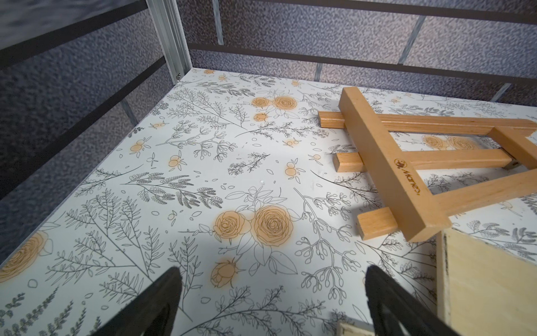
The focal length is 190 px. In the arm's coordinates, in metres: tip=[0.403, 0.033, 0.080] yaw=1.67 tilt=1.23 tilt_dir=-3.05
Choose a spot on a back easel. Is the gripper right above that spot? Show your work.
Back easel: at (389, 163)
Going straight down, the gripper lands at: (269, 302)
Error right in the image: about 0.108 m
Error up in the image: about 0.092 m
Image right, in the arm's axes = (cos(yaw), sin(yaw)) = (cos(1.67), sin(1.67)) = (-0.099, 0.995)
Image up, in the arm's axes = (-sin(yaw), cos(yaw)) = (-0.995, -0.099)
Move = error right * image right + error up * image up = 0.108 * (-0.099, 0.995) + 0.092 * (-0.995, -0.099) = (-0.102, 0.098) m
New position = tip + move = (0.403, 0.033) + (-0.102, 0.098) = (0.301, 0.131) m
Distance to move = sqrt((-0.102)^2 + 0.098^2) = 0.141 m
Lined up (within 0.02 m)? 0.141 >= 0.02, so no
